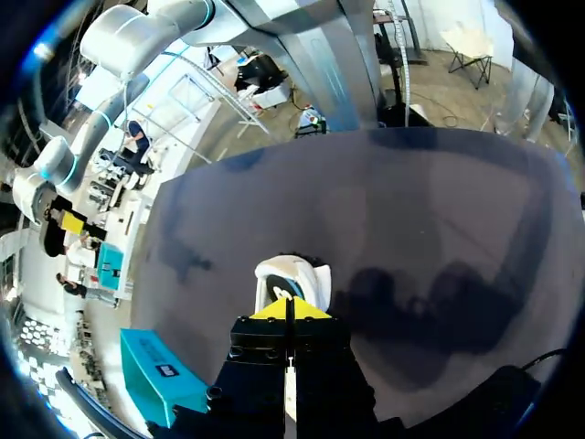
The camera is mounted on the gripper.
**Let me know the depth of pixel (236, 369). Tell me briefly.**
The camera sees pixel (236, 369) at a depth of 5.3 cm.

**Let me know the depth of pixel (374, 109). Tell me briefly.**
The camera sees pixel (374, 109) at a depth of 63.0 cm.

**Let me know the depth of pixel (171, 192). Tell me briefly.**
The camera sees pixel (171, 192) at a depth of 70.5 cm.

**Let me know the depth of pixel (333, 221). Tell me briefly.**
The camera sees pixel (333, 221) at a depth of 33.4 cm.

**Let me know the depth of pixel (381, 347). Tell me briefly.**
The camera sees pixel (381, 347) at a depth of 22.5 cm.

